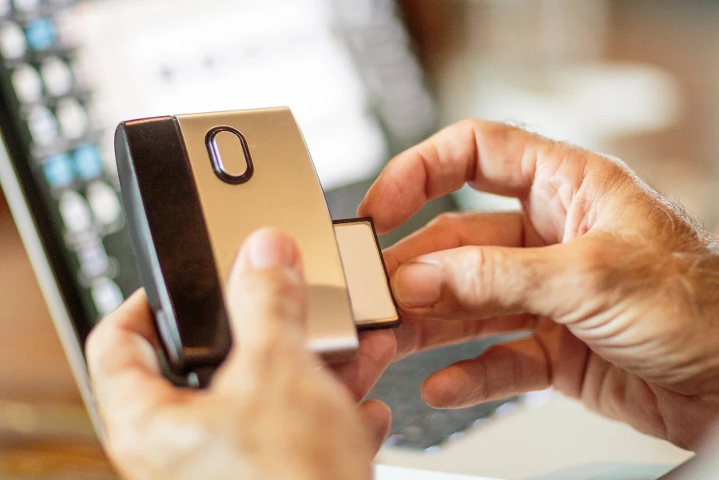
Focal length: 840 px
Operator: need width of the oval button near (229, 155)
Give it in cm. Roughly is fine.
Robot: 1 centimeter
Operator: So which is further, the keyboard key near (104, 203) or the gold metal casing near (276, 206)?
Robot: the keyboard key
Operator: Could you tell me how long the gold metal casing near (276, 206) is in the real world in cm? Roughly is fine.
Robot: 8 centimeters
